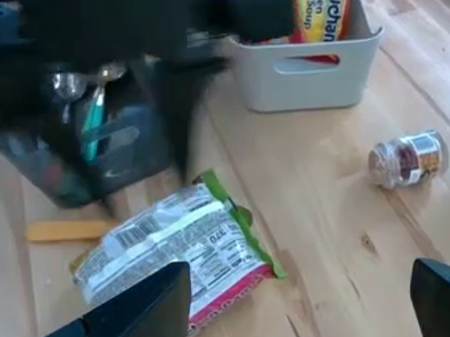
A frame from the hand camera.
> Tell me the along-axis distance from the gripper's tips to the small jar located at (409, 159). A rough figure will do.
approximately 25 centimetres
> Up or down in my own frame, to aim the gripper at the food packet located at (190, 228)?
down
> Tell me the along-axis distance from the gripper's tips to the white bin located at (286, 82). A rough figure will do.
approximately 32 centimetres
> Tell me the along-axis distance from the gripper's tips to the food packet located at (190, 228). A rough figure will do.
approximately 18 centimetres
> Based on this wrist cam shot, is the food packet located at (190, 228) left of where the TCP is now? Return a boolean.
true
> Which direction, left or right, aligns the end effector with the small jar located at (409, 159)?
right
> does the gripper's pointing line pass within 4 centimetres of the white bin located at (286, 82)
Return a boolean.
true
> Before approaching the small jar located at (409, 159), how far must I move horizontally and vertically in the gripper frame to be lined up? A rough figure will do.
10 centimetres to the right, 3 centimetres down
